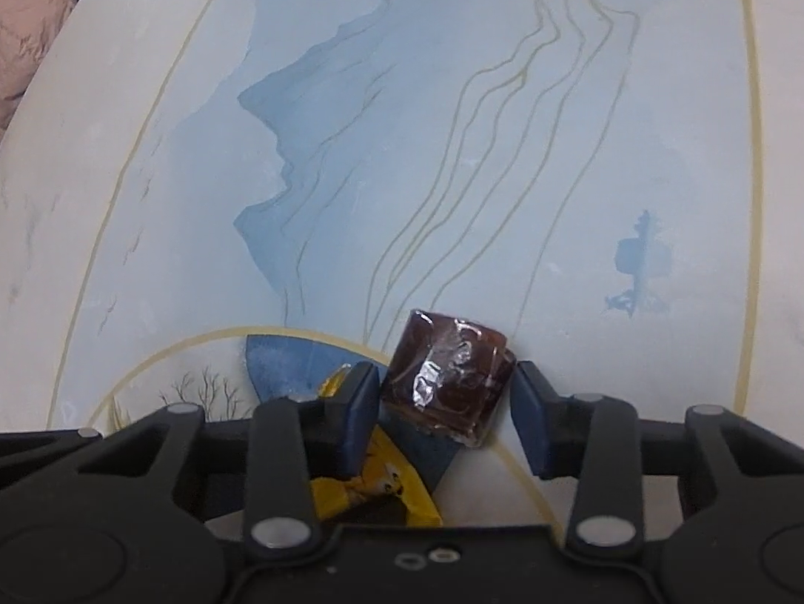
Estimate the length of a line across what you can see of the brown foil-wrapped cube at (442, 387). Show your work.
Physical size: about 3.1 cm
Endpoints: (427, 428), (469, 321)
Size in the image = sqrt((469 - 427)^2 + (428 - 321)^2) = 115 px
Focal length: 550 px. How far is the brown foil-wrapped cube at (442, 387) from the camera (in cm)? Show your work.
Distance from the camera = focal length * physical size / size in the image = 550 * 3.1 / 115 = 14.8 cm
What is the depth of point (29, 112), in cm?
31.5
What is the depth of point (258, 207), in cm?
22.2
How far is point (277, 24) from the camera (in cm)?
26.0
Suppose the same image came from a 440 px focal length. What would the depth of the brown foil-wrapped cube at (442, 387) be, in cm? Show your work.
Distance from the camera = focal length * physical size / size in the image = 440 * 3.1 / 115 = 11.9 cm
